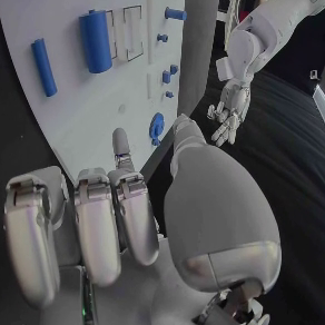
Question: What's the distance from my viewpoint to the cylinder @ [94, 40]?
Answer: Looks like 14.2 centimetres.

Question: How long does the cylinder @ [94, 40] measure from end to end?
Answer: Maybe 6.2 centimetres.

